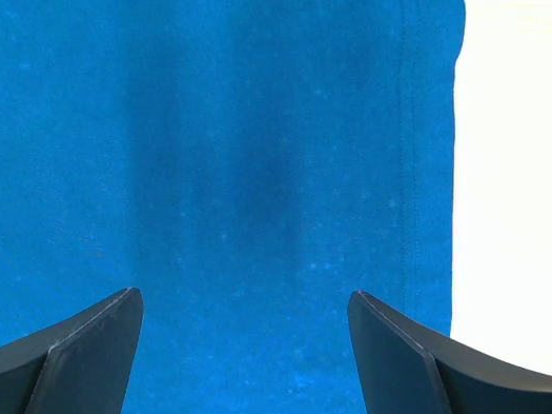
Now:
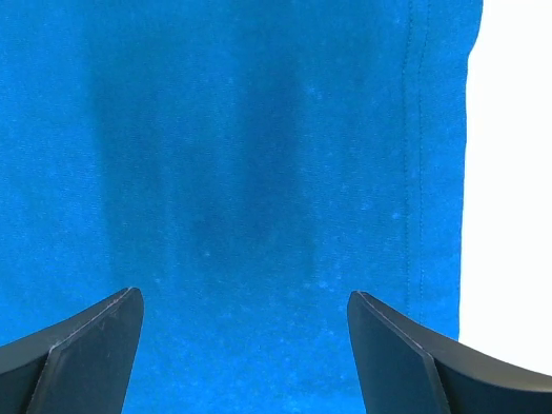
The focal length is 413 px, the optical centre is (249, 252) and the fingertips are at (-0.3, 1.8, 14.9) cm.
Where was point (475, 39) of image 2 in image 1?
[460, 49]
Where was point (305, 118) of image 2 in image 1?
[312, 116]
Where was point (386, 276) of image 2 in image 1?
[384, 260]
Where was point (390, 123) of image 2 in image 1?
[387, 121]
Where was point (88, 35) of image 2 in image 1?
[128, 42]
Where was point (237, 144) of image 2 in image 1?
[252, 138]
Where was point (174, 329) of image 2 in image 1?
[192, 305]
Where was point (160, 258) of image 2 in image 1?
[181, 239]
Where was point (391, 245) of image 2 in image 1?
[389, 231]
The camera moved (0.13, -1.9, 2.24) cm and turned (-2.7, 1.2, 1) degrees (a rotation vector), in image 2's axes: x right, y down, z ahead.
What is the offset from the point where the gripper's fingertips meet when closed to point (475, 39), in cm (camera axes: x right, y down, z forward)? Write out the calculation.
In image 1: (460, 49)
Lens distortion: small
Without the rotation = (460, 49) rotated by (2.7, -1.2, -1) degrees = (451, 23)
Shift in x = 451 - 475 = -24 px
Pixels from centre = 451 - 249 = 202 px
Depth = (focal length * move right - pixels from centre * move ahead) / shift = (413 * 0.13 - 202 * 2.24) / (-24) = (53.69 - 452.48) / (-24) = -398.79 / (-24) = 16.6 cm
Right of the camera = (x - centre x) * depth / focal length = (475 - 249) * 16.6 / 413 = 9.1 cm
Down from the camera = (y - centre y) * depth / focal length = (39 - 252) * 16.6 / 413 = -8.6 cm
From the fingertips = (right, down, depth) - fingertips = (9.1, -8.6, 16.6) - (-0.3, 1.8, 14.9) = (9.4, -10.4, 1.7) cm
Would closing now pinch that exact spot? no
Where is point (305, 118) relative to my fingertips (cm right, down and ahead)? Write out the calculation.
In image 1: (312, 116)
Lens distortion: small
Without the rotation = (312, 116) rotated by (2.7, -1.2, -1) degrees = (302, 93)
Shift in y = 93 - 118 = -25 px
Pixels from centre = 93 - 252 = -159 px
Depth = (focal length * move down - pixels from centre * move ahead) / shift = (413 * (-1.9) - (-159) * 2.24) / (-25) = (-784.7 - (-356.16)) / (-25) = -428.54 / (-25) = 17.1 cm
Right of the camera = (x - centre x) * depth / focal length = (305 - 249) * 17.1 / 413 = 2.3 cm
Down from the camera = (y - centre y) * depth / focal length = (118 - 252) * 17.1 / 413 = -5.5 cm
From the fingertips = (right, down, depth) - fingertips = (2.3, -5.5, 17.1) - (-0.3, 1.8, 14.9) = (2.6, -7.3, 2.2) cm
Would closing now pinch that exact spot? no
